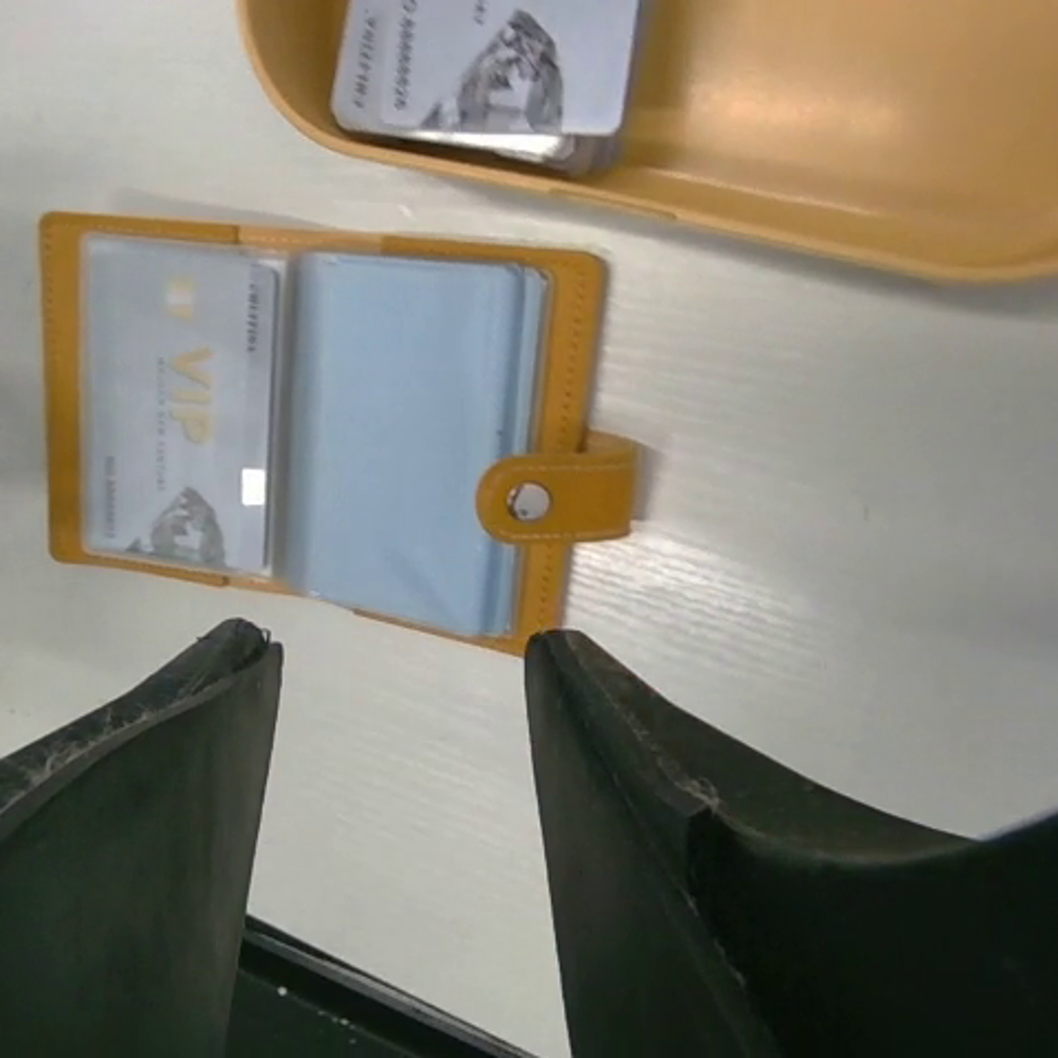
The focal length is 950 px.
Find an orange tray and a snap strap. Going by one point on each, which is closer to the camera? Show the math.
Orange tray: pixel (854, 221), depth ≈ 19.7 cm
Snap strap: pixel (556, 497), depth ≈ 21.9 cm
Depths: 19.7 < 21.9
Closer: orange tray
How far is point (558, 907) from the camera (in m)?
0.121
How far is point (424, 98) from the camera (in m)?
0.201
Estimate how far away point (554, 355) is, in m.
0.229
